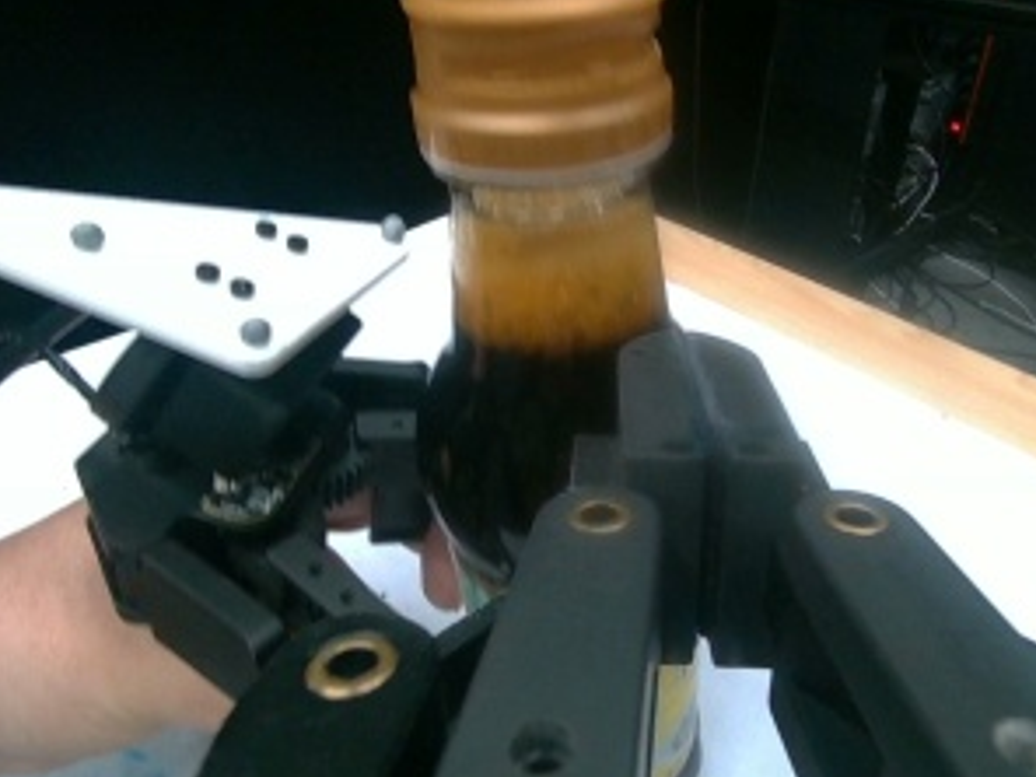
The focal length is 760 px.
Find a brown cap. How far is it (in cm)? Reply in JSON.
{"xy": [544, 99], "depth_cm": 10.8}
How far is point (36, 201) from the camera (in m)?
0.137
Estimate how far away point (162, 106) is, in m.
0.876
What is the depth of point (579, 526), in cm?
7.0
